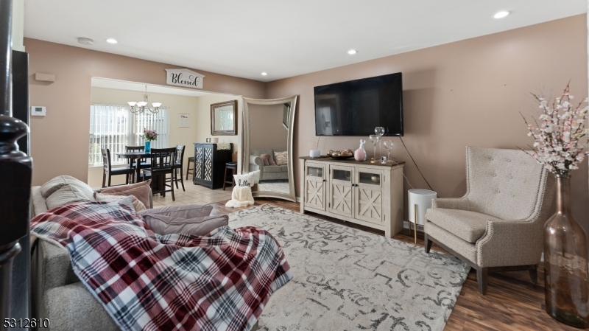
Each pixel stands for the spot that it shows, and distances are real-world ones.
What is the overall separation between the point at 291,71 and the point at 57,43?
3152 millimetres

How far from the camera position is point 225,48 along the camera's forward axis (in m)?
3.50

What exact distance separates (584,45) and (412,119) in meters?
1.62

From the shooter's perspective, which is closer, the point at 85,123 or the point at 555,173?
the point at 555,173

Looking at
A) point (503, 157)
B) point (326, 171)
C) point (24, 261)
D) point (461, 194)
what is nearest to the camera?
point (24, 261)

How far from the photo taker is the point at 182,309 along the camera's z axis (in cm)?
102

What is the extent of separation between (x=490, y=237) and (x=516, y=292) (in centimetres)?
49

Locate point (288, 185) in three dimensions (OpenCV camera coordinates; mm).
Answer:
(-103, 371, 5184)

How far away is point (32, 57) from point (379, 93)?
4124mm

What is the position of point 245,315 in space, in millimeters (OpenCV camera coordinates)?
(-221, 673, 1251)

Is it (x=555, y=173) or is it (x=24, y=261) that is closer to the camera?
(x=24, y=261)

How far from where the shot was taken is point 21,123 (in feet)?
1.04

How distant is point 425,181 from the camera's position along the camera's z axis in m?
3.57

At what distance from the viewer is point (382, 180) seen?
11.1ft

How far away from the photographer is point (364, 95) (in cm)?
383

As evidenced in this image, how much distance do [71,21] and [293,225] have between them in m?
3.25

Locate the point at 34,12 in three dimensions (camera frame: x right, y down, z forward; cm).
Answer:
(-232, -137, 249)

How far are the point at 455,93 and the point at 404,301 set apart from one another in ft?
8.10

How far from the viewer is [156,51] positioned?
361 cm

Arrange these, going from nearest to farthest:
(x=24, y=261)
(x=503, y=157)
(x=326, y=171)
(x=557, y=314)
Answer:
(x=24, y=261)
(x=557, y=314)
(x=503, y=157)
(x=326, y=171)

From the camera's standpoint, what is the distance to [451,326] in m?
1.77

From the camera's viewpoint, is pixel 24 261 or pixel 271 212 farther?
pixel 271 212

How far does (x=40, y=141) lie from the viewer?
3.24 metres
